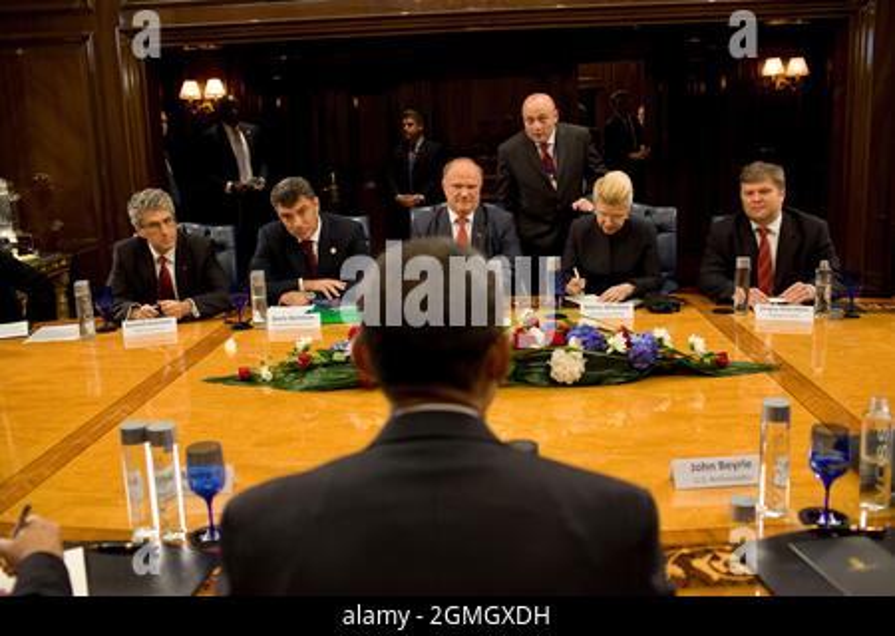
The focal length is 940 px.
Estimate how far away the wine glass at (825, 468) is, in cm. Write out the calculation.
Edges: (828, 423), (823, 527)
True size ≈ 18.9 cm
Apparent size = √((828 − 823)² + (527 − 423)²) = 104 px
Distance from the camera = focal length × true size ÷ apparent size = 940 × 18.9 ÷ 104 = 170.8 cm
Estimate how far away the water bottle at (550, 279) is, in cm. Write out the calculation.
Edges: (551, 256), (552, 308)
True size ≈ 19.7 cm
Apparent size = √((552 − 551)² + (308 − 256)²) = 52 px
Distance from the camera = focal length × true size ÷ apparent size = 940 × 19.7 ÷ 52 = 356.1 cm
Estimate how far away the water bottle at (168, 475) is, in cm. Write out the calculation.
Edges: (163, 421), (168, 542)
True size ≈ 22.9 cm
Apparent size = √((168 − 163)² + (542 − 421)²) = 121 px
Distance from the camera = focal length × true size ÷ apparent size = 940 × 22.9 ÷ 121 = 177.9 cm
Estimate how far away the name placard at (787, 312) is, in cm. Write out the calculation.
Edges: (753, 311), (814, 313)
True size ≈ 20.8 cm
Apparent size = √((814 − 753)² + (313 − 311)²) = 61 px
Distance from the camera = focal length × true size ÷ apparent size = 940 × 20.8 ÷ 61 = 320.5 cm
